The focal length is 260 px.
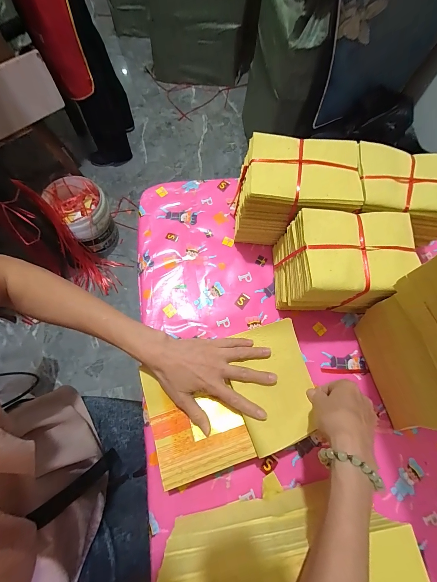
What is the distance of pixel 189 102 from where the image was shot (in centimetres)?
164.4

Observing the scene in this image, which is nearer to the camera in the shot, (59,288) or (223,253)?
(59,288)

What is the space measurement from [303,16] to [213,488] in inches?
53.40

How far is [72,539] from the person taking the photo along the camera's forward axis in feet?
1.220

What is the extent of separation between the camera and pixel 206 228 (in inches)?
19.76

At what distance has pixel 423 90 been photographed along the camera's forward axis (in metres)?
0.895

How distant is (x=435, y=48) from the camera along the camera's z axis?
2.645 feet

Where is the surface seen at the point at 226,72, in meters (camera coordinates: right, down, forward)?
(0.046, -1.276, 1.524)

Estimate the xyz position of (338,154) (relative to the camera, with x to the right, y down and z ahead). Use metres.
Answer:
(0.181, -0.205, 0.393)

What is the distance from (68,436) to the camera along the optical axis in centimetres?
45.1

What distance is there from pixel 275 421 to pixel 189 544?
0.523ft

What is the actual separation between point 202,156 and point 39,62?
824 millimetres

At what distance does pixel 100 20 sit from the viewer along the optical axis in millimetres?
1827

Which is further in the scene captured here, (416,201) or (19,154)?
(19,154)

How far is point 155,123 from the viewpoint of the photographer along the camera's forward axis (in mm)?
1559

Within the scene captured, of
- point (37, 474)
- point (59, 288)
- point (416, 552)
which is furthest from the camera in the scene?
point (37, 474)

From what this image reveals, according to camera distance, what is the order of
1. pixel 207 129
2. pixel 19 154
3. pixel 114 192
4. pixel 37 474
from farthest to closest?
pixel 207 129
pixel 114 192
pixel 19 154
pixel 37 474

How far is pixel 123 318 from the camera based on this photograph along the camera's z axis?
35.6cm

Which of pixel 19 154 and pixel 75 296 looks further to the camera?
pixel 19 154

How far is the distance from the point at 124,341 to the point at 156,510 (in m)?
0.234

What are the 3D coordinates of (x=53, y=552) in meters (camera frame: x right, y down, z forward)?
(-0.215, 0.341, 0.341)

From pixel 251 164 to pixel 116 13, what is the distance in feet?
6.830

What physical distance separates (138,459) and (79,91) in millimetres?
1367
